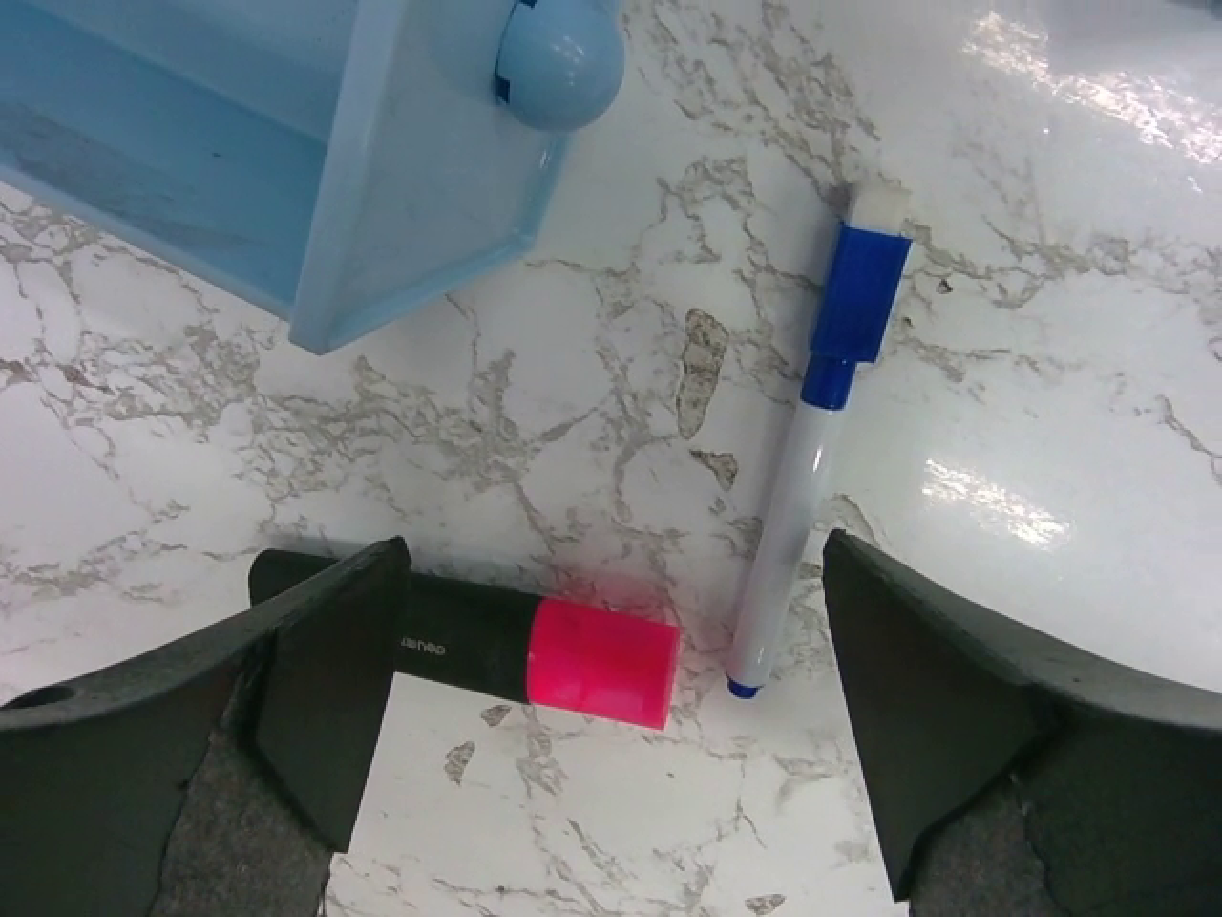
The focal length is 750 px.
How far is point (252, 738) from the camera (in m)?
0.088
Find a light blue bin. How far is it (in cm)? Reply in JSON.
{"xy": [235, 100], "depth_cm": 15.0}
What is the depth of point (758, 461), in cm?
15.9
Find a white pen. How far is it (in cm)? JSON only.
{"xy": [871, 249], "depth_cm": 12.8}
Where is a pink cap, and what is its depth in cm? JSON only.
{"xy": [600, 663], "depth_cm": 16.5}
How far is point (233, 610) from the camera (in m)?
0.200
